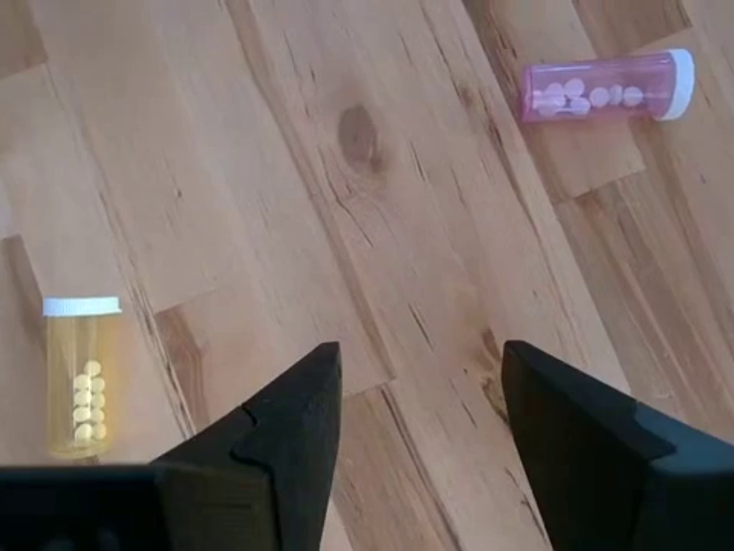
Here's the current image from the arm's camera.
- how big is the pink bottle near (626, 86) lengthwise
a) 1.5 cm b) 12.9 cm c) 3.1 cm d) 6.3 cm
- d
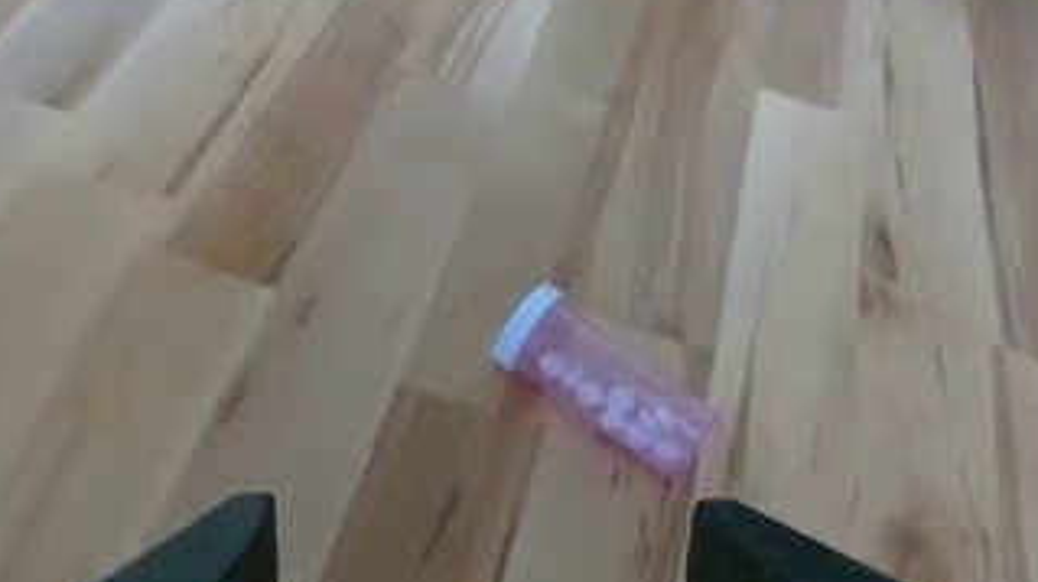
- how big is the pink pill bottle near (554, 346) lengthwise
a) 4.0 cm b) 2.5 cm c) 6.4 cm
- c
